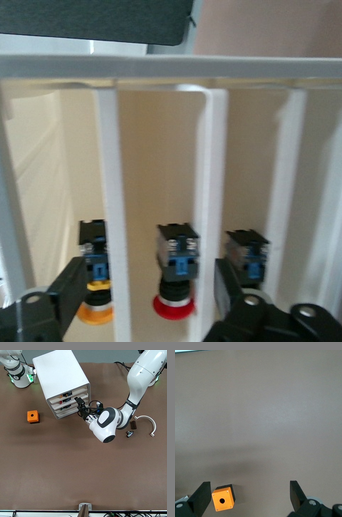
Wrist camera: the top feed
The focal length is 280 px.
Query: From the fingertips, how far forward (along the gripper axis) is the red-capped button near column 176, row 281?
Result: Around 7.2 cm forward.
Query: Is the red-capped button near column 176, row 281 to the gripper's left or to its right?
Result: From what I can see, right.
